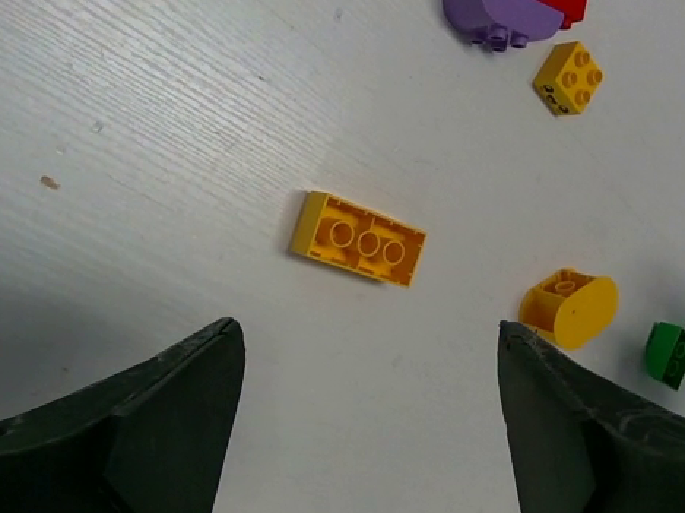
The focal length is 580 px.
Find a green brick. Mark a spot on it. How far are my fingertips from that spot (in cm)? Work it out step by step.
Where the fingertips would meet: at (368, 333), depth ≈ 14.9 cm
Green brick: at (671, 344), depth ≈ 45.8 cm
Ahead = object depth - fingertip depth = 45.8 - 14.9 = 30.9 cm
Right of the fingertips ≈ 23.2 cm
Down from the fingertips ≈ 4.4 cm
Distance = sqrt(ahead^2 + right^2 + down^2) = sqrt(30.9^2 + 23.2^2 + 4.4^2) = 38.9 cm
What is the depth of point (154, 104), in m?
0.24
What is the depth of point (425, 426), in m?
0.36
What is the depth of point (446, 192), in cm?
33.6
